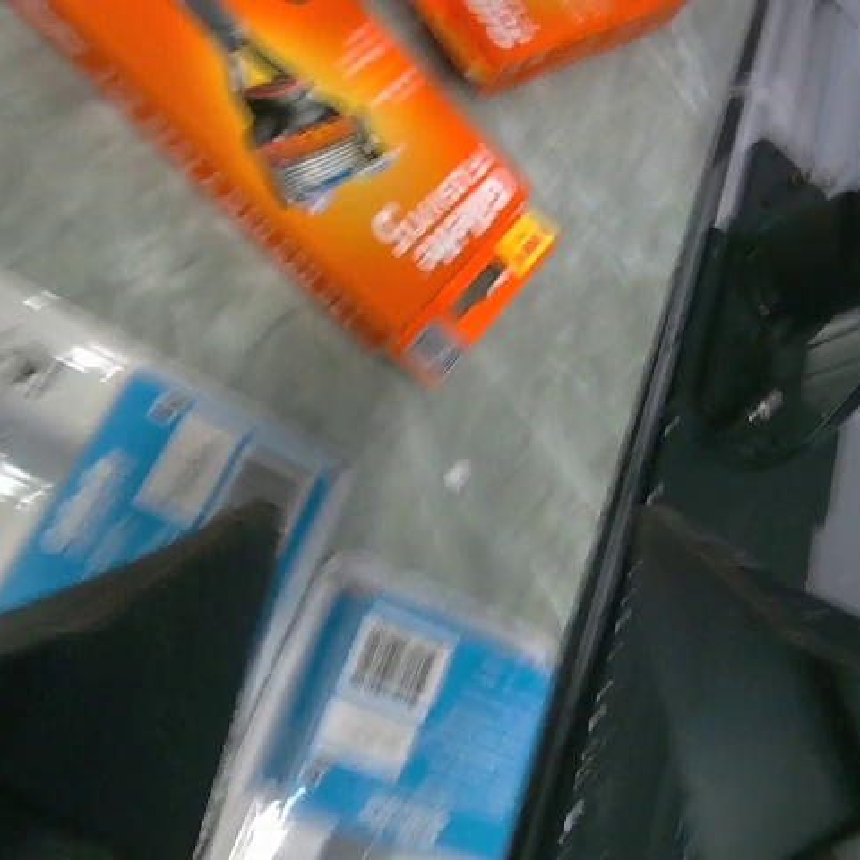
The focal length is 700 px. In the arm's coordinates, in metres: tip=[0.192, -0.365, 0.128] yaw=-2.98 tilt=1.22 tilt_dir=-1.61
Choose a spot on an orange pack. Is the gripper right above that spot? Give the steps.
Orange pack: at (300, 117)
Spot straight below the gripper: (308, 563)
Error right in the picture ≈ -0.025 m
Error up in the picture ≈ 0.157 m
Picture right, in the arm's axes = (cos(yaw), sin(yaw)) = (cos(-2.98), sin(-2.98)) = (-0.987, -0.161)
Picture up, in the arm's axes = (-sin(yaw), cos(yaw)) = (0.161, -0.987)
Move = error right × picture right + error up × picture up = -0.025 × (-0.987, -0.161) + 0.157 × (0.161, -0.987) = (0.050, -0.151) m
Target = tip + move = (0.192, -0.365) + (0.050, -0.151) = (0.242, -0.516) m
Distance to move = √(0.050² + (-0.151)²) = 0.159 m
Lined up (within 0.02 m)? 0.159 ≥ 0.02, so no
